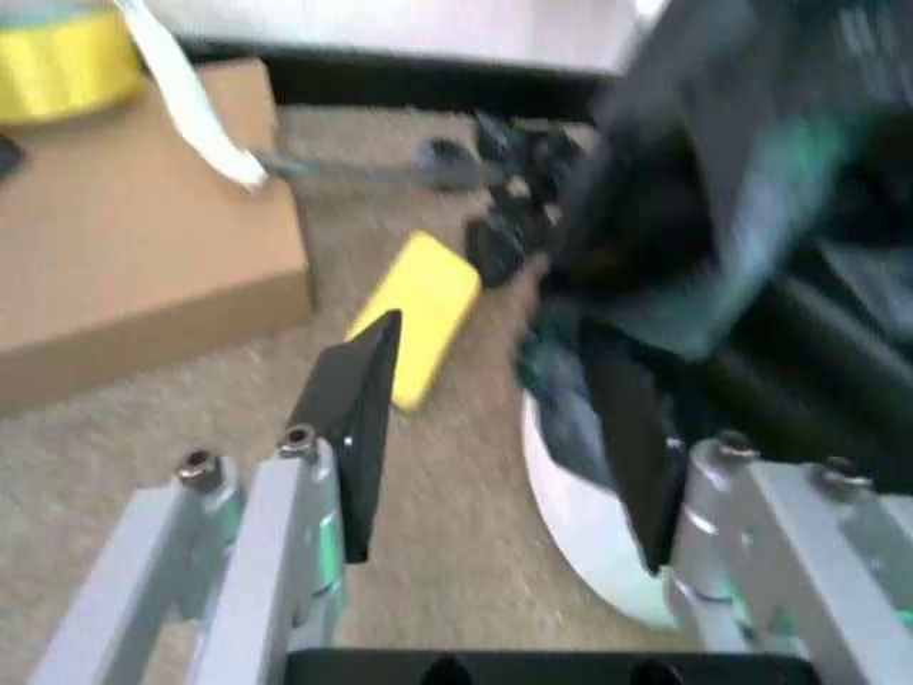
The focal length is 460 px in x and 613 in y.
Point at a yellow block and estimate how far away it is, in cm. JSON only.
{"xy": [418, 316], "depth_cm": 37.3}
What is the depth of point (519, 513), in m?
0.352
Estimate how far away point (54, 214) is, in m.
0.322
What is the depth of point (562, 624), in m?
0.324
